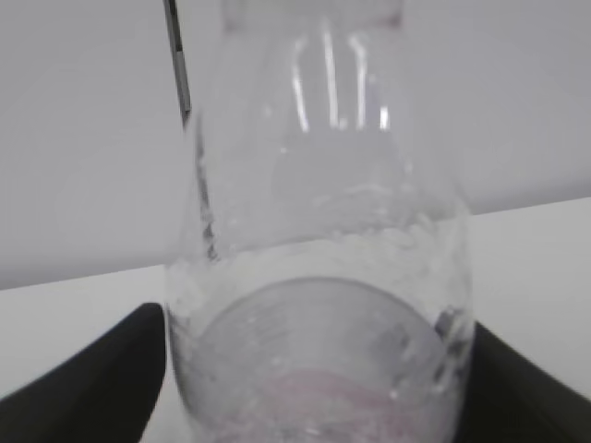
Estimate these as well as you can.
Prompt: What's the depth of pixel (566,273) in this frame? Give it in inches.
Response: ~13.0 inches

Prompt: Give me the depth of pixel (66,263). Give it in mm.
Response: ~371 millimetres

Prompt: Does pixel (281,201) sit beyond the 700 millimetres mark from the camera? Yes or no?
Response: no

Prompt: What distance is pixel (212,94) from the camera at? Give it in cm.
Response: ~34.3 centimetres

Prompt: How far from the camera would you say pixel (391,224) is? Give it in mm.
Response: ~399 millimetres

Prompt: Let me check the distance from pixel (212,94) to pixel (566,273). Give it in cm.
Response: ~29.0 centimetres

